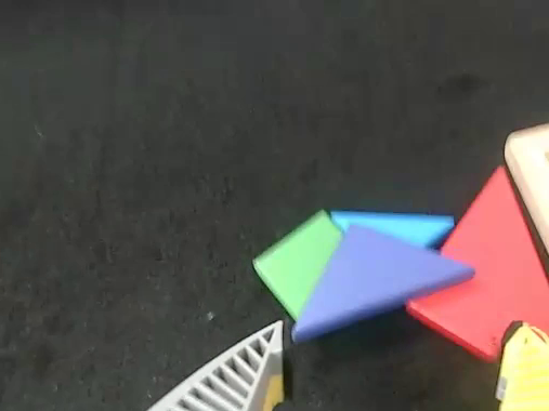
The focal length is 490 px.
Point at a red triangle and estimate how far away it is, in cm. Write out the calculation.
Location: (502, 287)
Opposite edges: (421, 321), (545, 274)
Span in pixels = sqrt((545 - 421)^2 + (321 - 274)^2) = 133 px
Physical span: about 4.7 cm
Distance from the camera = focal length * physical span / span in pixels = 490 * 4.7 / 133 = 17.3 cm
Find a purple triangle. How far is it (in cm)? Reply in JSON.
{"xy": [373, 276], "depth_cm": 16.9}
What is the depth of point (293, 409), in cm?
17.0
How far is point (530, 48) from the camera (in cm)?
22.6
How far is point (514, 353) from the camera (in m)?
0.114
